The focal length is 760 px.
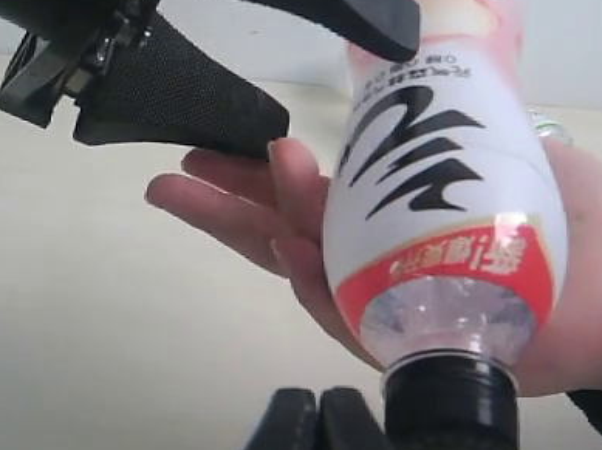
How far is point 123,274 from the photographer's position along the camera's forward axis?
17.77 inches

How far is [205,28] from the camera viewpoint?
67.4 cm

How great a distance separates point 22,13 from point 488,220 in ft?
0.395

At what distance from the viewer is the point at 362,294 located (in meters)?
0.168

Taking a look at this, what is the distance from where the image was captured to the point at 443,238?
15.9cm

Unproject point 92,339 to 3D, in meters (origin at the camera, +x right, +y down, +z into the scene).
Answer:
(-0.110, 0.060, 0.404)

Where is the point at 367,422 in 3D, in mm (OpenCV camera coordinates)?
(9, 27, 102)

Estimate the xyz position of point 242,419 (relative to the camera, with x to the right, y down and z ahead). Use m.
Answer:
(-0.028, 0.093, 0.362)

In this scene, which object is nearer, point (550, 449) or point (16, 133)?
point (550, 449)

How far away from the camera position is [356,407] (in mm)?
107

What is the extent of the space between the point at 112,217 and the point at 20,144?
5.00 inches

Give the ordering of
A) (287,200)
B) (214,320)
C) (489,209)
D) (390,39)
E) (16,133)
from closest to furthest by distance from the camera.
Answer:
(489,209)
(390,39)
(287,200)
(214,320)
(16,133)

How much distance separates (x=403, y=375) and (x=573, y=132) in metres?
0.536

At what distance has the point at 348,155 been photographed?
191 mm

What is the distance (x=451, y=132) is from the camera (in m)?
0.175

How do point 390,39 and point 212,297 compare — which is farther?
point 212,297

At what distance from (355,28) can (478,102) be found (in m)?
0.035

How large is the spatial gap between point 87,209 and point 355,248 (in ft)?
1.212

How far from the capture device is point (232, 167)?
28.6 centimetres

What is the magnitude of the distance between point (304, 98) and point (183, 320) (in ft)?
1.021

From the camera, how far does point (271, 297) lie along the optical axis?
0.438m

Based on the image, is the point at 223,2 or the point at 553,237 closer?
the point at 553,237

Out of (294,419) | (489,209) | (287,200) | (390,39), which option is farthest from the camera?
(287,200)
